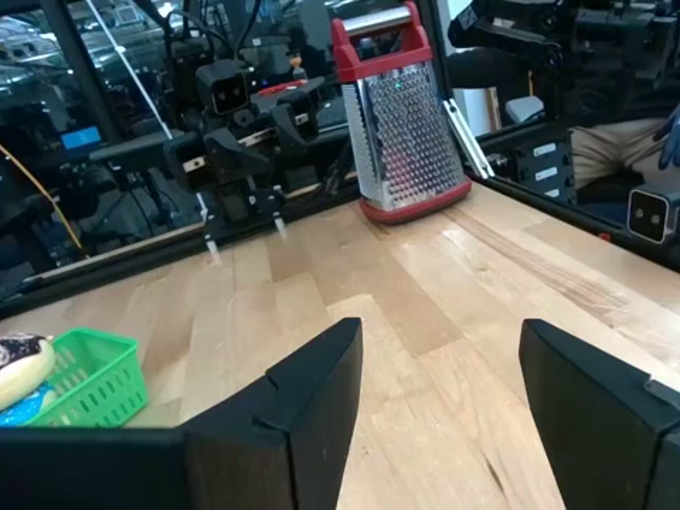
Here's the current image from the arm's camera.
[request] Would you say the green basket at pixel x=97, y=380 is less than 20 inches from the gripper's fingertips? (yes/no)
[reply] Yes.
